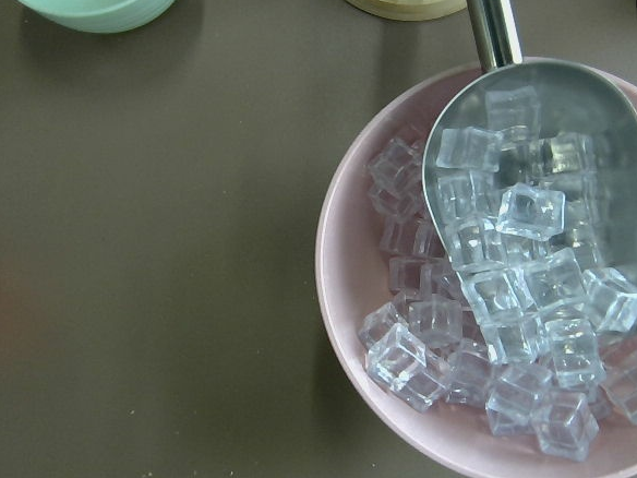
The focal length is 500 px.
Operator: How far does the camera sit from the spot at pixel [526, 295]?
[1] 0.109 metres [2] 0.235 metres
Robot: 2
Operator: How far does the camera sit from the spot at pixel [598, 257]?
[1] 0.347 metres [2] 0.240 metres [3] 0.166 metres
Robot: 2
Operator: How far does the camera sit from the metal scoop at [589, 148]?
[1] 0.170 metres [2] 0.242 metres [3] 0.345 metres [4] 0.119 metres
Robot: 2
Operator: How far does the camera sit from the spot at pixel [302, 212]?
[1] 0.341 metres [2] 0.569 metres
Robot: 1
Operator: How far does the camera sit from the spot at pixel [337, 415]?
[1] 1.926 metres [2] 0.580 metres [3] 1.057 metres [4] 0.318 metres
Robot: 4
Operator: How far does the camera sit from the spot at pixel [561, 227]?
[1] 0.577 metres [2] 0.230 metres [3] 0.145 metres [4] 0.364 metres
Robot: 2
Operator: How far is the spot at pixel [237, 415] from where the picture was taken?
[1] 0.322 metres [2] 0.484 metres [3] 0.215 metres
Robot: 1
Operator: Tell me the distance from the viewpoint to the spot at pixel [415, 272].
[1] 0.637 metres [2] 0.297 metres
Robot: 2
